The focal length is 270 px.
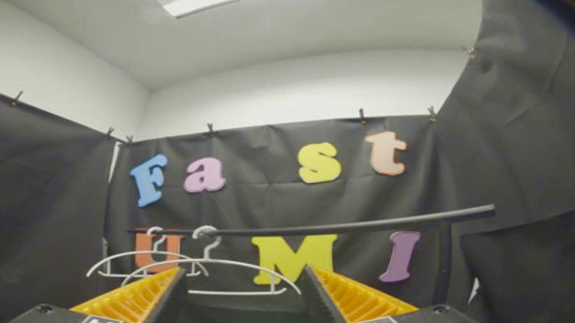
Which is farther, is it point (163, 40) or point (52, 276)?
point (163, 40)

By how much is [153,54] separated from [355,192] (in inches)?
74.79

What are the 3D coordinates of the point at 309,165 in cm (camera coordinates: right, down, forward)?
(11.3, 1.9, 133.7)

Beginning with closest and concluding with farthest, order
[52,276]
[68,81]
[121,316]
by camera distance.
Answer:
1. [121,316]
2. [52,276]
3. [68,81]

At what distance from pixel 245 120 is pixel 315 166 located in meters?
0.744

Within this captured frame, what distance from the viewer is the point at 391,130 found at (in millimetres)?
1355

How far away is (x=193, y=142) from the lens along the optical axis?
153.2 centimetres

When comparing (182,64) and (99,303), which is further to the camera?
(182,64)

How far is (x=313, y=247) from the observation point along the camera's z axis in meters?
1.136

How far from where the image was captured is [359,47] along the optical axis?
200.8cm

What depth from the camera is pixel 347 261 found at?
1.083 m

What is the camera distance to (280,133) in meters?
1.456

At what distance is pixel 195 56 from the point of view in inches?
77.45

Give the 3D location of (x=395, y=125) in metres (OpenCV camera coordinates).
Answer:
(0.590, -0.235, 1.365)

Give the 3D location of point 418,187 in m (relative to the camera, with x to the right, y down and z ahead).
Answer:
(0.638, 0.113, 1.181)

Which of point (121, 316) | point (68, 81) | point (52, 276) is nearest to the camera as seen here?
point (121, 316)

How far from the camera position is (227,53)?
201.1 cm

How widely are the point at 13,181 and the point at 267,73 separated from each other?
195.7 cm

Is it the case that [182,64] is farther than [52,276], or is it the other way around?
[182,64]

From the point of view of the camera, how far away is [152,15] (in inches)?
57.81

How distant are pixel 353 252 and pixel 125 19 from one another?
219.7cm

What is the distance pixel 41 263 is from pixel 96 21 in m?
1.867

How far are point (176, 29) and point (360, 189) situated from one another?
175.9 cm
